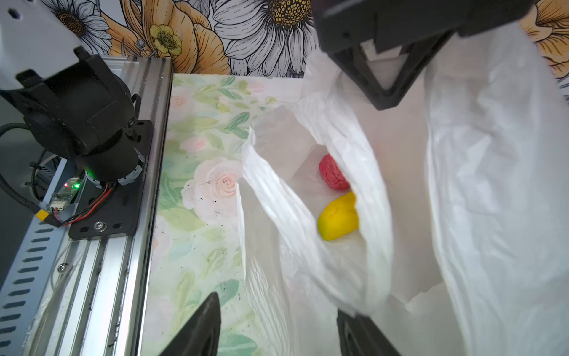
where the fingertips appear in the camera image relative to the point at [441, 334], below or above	above
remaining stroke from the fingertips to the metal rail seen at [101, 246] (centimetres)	13.5
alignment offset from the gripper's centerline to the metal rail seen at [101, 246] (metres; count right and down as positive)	[-0.222, +0.087]
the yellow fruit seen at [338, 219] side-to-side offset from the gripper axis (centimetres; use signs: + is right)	+8.8
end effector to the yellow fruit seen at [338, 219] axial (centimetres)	17.1
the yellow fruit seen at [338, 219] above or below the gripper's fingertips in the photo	above
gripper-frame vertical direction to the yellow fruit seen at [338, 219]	down
